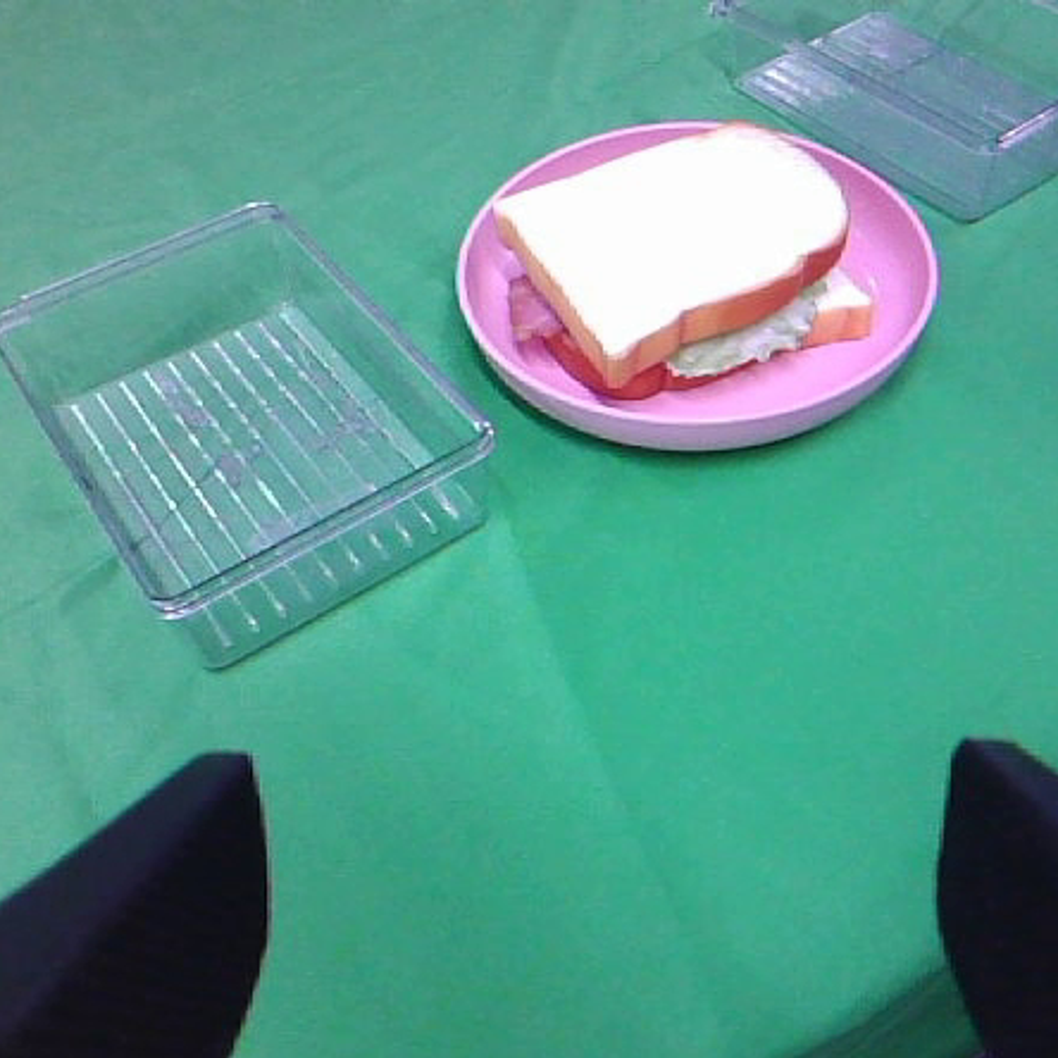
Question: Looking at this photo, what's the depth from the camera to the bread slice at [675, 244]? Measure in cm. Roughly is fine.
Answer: 49 cm

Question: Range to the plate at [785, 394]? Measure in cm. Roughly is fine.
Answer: 50 cm

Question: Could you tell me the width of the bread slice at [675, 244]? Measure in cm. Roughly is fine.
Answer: 14 cm

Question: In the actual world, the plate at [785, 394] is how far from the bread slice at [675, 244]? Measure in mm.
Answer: 78 mm

